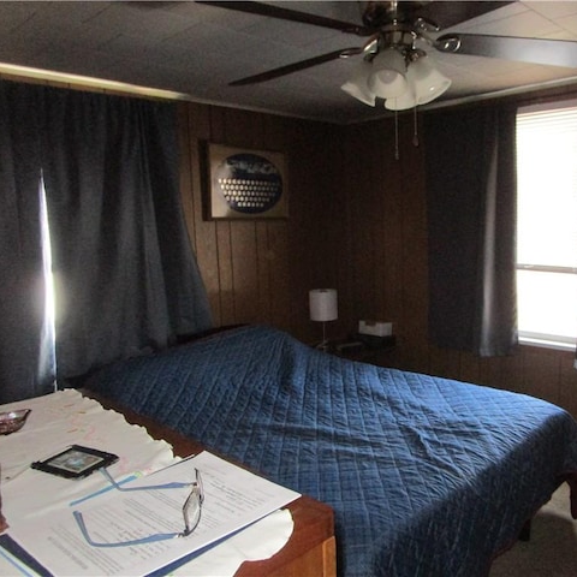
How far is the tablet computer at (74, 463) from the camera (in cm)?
133.0
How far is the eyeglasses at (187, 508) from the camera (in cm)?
107.0
